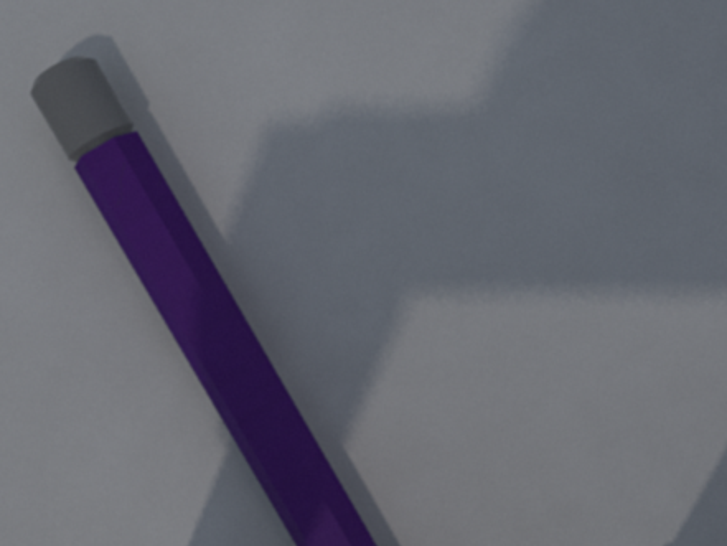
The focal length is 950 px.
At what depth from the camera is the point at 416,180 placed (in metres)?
0.132

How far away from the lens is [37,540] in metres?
0.133

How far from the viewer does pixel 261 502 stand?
0.134 meters

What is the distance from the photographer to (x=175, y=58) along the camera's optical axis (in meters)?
0.130

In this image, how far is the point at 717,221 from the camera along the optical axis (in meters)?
0.133

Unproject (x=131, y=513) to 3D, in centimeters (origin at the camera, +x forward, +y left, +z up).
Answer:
(13.4, 3.3, -3.5)

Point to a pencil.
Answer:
(249, 398)

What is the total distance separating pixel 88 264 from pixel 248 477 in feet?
0.123

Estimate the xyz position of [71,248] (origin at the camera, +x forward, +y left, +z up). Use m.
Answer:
(0.131, 0.041, 0.003)

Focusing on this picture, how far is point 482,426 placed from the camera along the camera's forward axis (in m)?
0.134

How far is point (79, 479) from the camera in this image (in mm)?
133

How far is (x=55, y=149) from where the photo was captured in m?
0.130
